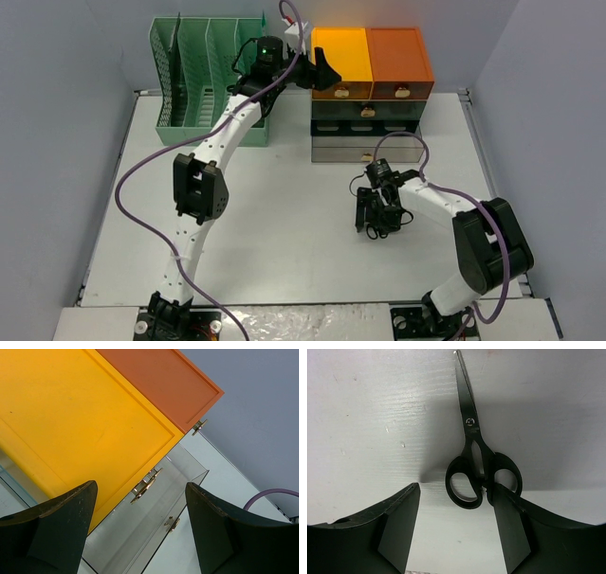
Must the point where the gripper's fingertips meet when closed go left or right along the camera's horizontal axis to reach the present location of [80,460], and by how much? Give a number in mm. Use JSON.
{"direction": "left", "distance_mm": 56}

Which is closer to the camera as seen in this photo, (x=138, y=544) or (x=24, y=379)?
(x=24, y=379)

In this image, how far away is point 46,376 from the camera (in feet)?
0.636

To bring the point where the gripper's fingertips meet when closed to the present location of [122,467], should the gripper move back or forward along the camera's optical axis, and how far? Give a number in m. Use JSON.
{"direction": "forward", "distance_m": 0.031}

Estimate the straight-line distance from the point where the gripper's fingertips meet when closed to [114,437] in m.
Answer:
0.070

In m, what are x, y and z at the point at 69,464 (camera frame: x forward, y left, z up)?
(0.161, 0.068, 0.000)

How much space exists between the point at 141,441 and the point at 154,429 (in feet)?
0.089

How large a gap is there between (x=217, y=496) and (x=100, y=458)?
44.9cm

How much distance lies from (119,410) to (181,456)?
35.9 cm

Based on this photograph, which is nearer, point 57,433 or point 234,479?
point 57,433

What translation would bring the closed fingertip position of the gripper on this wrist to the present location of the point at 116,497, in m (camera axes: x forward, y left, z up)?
(0.012, 0.021, -0.012)

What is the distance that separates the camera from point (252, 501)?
563 millimetres

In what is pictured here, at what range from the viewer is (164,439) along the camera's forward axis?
0.220 metres

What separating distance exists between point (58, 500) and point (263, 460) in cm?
69.0

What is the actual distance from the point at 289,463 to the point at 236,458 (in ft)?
0.527

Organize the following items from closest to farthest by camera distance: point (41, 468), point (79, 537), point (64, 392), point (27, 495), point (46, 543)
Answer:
point (46, 543) < point (79, 537) < point (41, 468) < point (64, 392) < point (27, 495)

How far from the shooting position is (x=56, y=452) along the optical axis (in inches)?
6.33

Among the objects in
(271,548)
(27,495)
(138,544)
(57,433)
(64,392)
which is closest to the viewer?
(271,548)

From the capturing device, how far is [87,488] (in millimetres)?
130

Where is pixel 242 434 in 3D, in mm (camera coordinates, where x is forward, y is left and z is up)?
(615, -323, 101)

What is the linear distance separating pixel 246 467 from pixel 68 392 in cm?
66.3

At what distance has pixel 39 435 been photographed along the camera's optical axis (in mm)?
161

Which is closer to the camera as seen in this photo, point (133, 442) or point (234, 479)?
point (133, 442)

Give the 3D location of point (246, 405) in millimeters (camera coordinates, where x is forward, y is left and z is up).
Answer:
(559, -308, 180)

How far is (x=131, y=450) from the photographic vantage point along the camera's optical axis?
194mm

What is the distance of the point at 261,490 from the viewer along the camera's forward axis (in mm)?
687

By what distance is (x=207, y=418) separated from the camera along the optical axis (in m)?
0.653
